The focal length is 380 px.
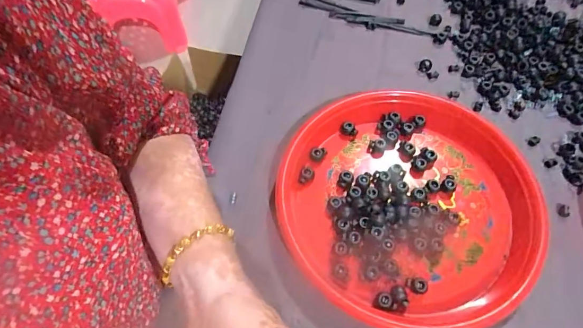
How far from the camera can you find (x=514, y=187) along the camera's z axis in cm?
38.0

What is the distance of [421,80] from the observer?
1.614 ft

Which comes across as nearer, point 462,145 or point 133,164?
point 133,164

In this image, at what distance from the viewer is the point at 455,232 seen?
367mm

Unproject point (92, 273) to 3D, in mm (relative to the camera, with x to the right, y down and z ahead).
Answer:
(-117, 65, 223)

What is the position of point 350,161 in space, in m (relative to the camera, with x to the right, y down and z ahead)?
(0.065, -0.002, 0.414)

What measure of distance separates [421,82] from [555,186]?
0.652ft

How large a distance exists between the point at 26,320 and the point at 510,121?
492mm

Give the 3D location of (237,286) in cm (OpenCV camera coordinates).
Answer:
(-3.4, 7.9, 24.0)

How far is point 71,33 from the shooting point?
0.238 metres

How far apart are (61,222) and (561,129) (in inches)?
19.84

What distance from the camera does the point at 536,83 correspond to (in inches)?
18.31

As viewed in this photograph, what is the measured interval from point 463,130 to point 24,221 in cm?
39.9

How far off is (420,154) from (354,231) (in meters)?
0.122

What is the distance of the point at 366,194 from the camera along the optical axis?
0.378m

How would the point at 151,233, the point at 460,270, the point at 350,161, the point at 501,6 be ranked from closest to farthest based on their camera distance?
the point at 151,233, the point at 460,270, the point at 350,161, the point at 501,6

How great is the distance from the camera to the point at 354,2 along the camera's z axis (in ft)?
1.829

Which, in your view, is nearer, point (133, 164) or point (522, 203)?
point (133, 164)

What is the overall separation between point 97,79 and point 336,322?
27.1 cm

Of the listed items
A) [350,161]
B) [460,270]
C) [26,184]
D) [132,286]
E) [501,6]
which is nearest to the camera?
[26,184]

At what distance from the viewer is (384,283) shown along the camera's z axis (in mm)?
342

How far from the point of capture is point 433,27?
1.713 ft

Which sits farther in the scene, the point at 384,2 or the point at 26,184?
the point at 384,2
